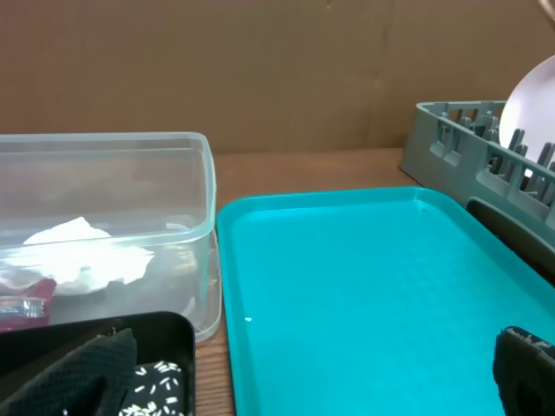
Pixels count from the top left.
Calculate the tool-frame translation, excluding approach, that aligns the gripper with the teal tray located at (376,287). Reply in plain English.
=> In the gripper's frame, pointing the fingers straight at the teal tray located at (376,287) calls for a shift of 5.7 cm right and 15.4 cm down.
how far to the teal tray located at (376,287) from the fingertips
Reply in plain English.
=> The distance separating the teal tray located at (376,287) from the fingertips is 27.5 cm.
